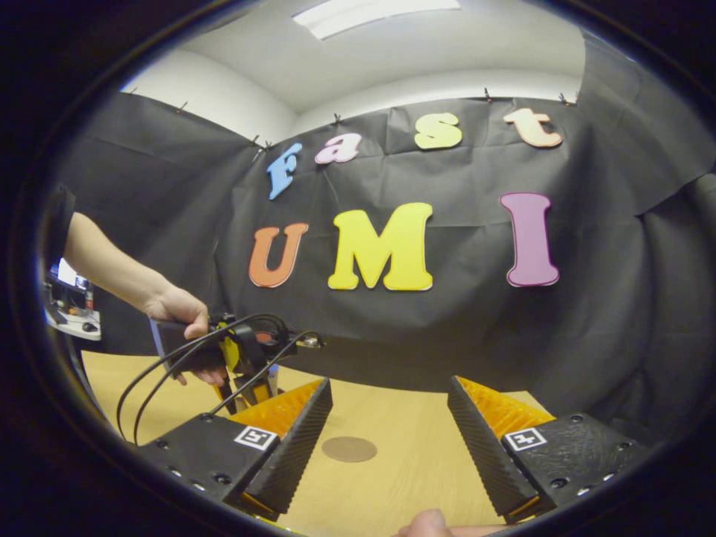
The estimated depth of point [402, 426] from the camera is 38.8 cm.
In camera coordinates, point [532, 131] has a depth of 55.9 cm.
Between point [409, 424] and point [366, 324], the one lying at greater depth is point [366, 324].
